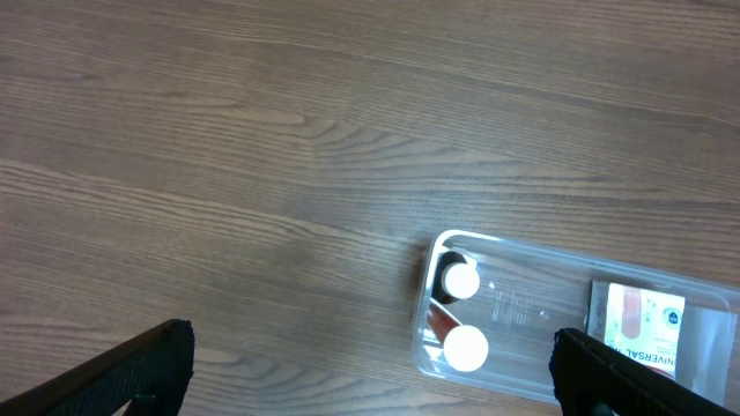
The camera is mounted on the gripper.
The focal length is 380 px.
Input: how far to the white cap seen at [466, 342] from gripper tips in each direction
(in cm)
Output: 7.3 cm to the right, 14.6 cm down, 14.2 cm forward
